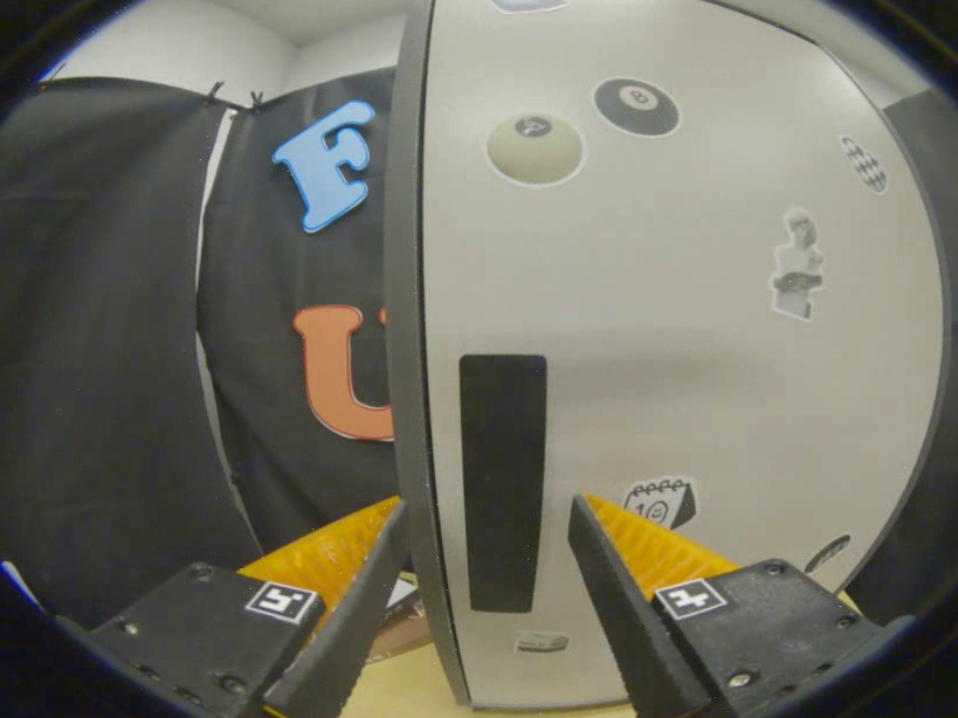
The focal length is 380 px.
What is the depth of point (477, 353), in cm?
19.0
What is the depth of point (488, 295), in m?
0.173
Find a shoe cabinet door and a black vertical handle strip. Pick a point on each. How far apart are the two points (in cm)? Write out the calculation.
Shoe cabinet door: pixel (689, 373), depth ~ 15.4 cm
Black vertical handle strip: pixel (502, 478), depth ~ 19.3 cm
Gap in the image plane ~ 10.7 cm
Depth gap = 19.3 - 15.4 = 3.9 cm
Straight-line distance = sqrt(gap in the image plane**2 + depth gap**2) = sqrt(10.7**2 + 3.9**2) = 11.4 cm
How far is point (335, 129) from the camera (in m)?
0.702
